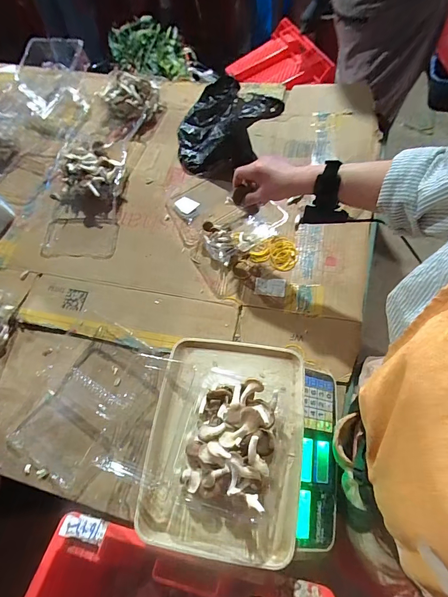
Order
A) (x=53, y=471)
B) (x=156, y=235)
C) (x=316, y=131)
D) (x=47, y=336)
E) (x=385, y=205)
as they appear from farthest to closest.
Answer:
(x=316, y=131), (x=156, y=235), (x=47, y=336), (x=53, y=471), (x=385, y=205)

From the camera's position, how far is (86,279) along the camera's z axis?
0.697m

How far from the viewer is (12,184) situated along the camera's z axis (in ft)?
2.634

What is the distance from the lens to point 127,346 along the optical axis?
0.634m

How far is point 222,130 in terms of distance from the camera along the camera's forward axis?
0.724 meters

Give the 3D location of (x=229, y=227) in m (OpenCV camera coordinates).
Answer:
(0.012, -0.153, 0.718)

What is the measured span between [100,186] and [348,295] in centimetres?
56.9

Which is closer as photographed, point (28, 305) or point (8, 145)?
point (28, 305)

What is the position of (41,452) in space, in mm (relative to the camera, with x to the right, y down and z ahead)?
(-311, 263, 561)

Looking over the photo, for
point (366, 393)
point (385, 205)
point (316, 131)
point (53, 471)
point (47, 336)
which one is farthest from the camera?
point (316, 131)

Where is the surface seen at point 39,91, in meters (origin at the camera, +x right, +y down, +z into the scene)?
(-0.473, -0.531, 0.867)

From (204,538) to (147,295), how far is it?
1.394 ft

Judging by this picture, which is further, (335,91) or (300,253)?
(335,91)

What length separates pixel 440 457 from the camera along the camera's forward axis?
0.225 meters

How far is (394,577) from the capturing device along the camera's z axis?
15.76 inches

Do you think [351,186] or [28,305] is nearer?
[351,186]

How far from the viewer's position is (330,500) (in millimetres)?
481

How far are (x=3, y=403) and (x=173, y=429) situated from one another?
1.142 ft

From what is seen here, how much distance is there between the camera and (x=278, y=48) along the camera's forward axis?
55.73 inches

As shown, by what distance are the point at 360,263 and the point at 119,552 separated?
0.657 meters

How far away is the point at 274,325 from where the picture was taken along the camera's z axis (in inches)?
24.80

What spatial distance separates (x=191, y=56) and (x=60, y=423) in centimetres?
174.4

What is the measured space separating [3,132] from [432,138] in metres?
2.421
